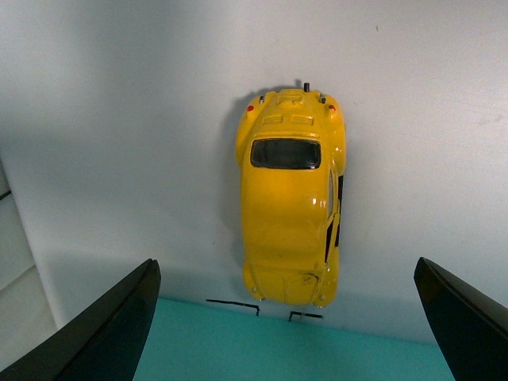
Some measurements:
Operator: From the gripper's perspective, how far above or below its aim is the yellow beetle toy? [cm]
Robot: Up by 1.2 cm
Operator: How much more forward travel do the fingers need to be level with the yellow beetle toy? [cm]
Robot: 1.8 cm
